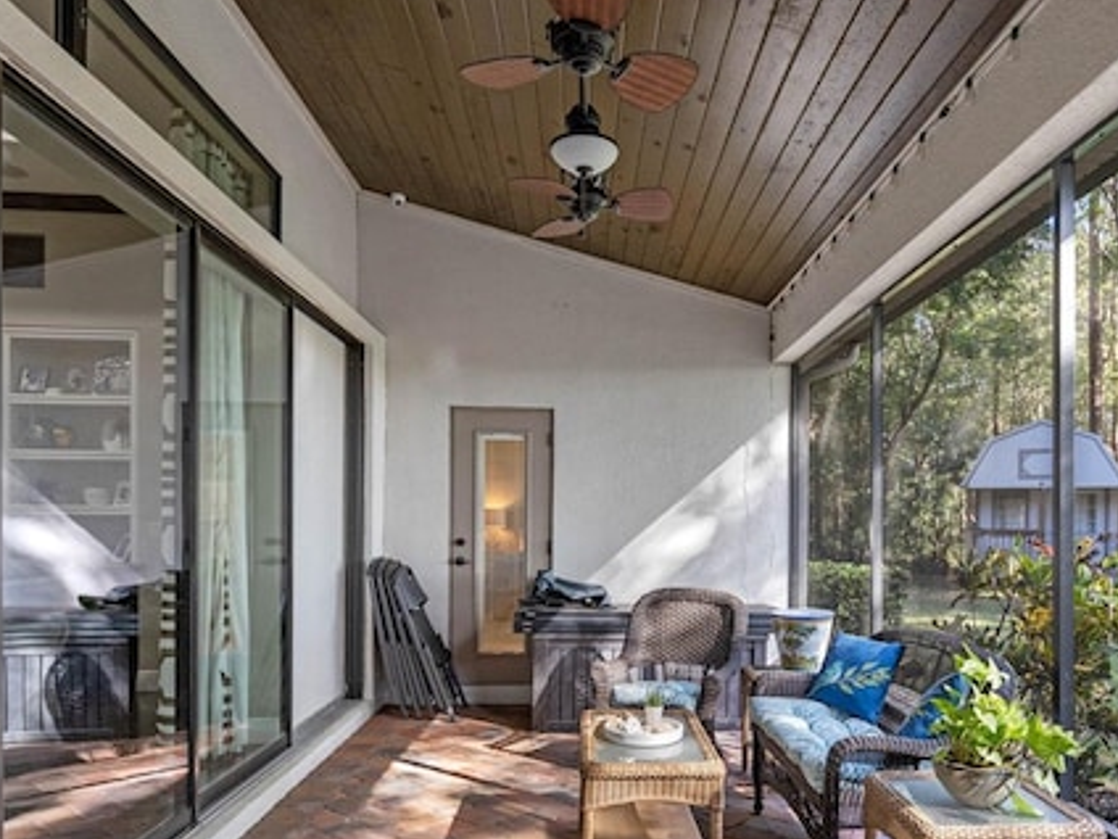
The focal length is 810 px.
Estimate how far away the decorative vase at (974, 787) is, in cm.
218.0
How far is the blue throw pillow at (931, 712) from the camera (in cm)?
283.6
